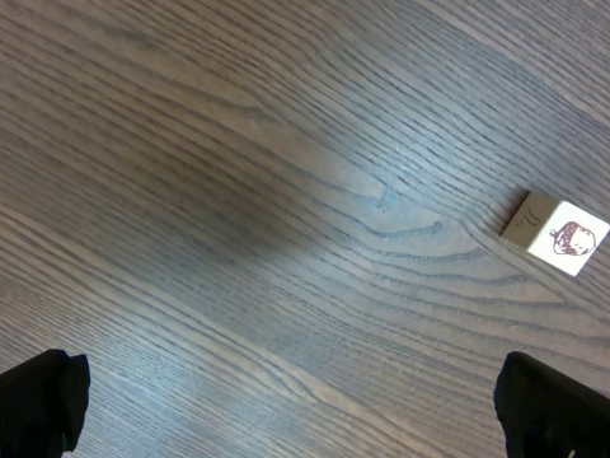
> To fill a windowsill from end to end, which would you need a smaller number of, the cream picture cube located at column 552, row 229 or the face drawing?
The cream picture cube
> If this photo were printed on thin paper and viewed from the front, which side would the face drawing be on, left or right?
Right
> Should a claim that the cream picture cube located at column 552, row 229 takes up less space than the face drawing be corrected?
Yes
